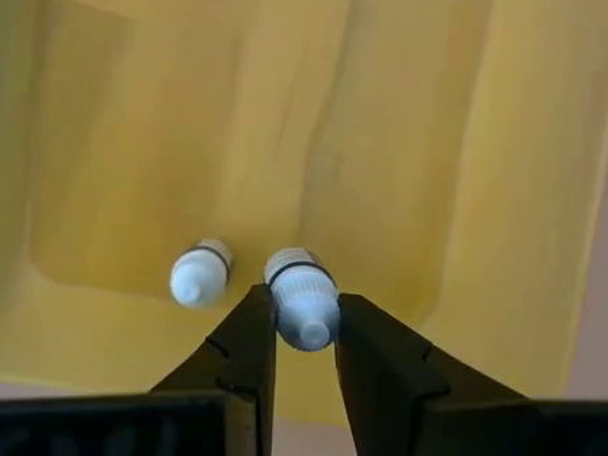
Determine whether point (x=56, y=311) or the tiny white-capped food coloring bottle @ (x=302, y=298) is closer to the camera.
Answer:
tiny white-capped food coloring bottle @ (x=302, y=298)
What's the camera's distance to point (x=500, y=241)? Give it in cm. Just the number.
Answer:
18.1
For this image, determine the depth of point (x=253, y=20). Give it in cm. Just the number.
Answer:
16.8
Which is the far one, point (x=400, y=429) or point (x=348, y=366)?
Answer:
point (x=348, y=366)
What distance is there between the tiny white-capped food coloring bottle @ (x=302, y=298) and point (x=348, y=366)? Give it in cm. Just the number.
Answer:
1.8
How far off is point (x=198, y=115) from whoever took this picture? Give it in cm. Just the number.
Answer:
16.9
How far is point (x=601, y=345) from me, looking through this camera? Give it in cm. Just the number.
Answer:
18.7
I'd like to know the distance between point (x=601, y=345) and point (x=500, y=241). Give it in cm. Just the number.
Answer:
6.1
